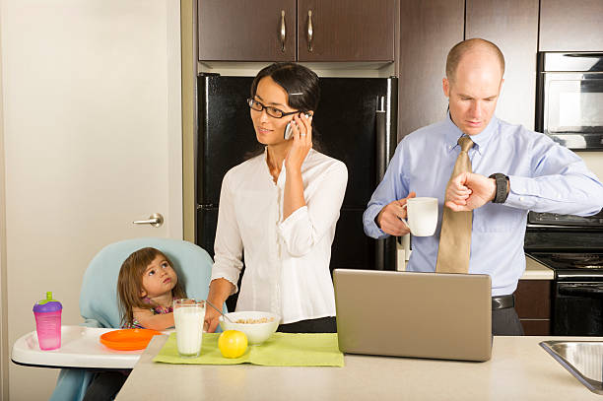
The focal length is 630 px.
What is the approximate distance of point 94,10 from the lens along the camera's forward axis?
2.92 metres

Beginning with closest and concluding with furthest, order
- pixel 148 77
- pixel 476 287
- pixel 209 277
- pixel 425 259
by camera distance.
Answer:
1. pixel 476 287
2. pixel 425 259
3. pixel 209 277
4. pixel 148 77

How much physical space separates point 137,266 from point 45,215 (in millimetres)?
898

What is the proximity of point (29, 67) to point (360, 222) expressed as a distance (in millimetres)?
1682

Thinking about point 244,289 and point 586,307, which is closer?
point 244,289

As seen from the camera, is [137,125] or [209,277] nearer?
[209,277]

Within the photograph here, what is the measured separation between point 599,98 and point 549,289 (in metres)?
0.91

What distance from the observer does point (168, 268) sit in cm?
236

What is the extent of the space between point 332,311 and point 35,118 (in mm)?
1731

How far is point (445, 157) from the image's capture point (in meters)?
2.05

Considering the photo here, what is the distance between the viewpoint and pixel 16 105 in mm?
2930

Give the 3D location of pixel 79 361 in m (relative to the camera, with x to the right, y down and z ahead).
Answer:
(-0.63, 0.45, 1.79)

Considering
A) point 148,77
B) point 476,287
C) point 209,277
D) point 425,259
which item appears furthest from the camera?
point 148,77

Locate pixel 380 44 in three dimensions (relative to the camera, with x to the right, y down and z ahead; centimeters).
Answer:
(34, -67, 274)

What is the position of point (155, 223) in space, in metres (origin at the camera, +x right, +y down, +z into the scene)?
(-0.69, 0.11, 3.01)

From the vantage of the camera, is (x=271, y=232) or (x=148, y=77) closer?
(x=271, y=232)

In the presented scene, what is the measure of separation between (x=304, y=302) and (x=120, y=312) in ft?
2.29

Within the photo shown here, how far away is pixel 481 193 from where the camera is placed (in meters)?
1.73

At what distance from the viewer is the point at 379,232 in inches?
79.4

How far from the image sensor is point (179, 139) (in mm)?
2998

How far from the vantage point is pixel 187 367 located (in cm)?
135

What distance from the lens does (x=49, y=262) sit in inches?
118
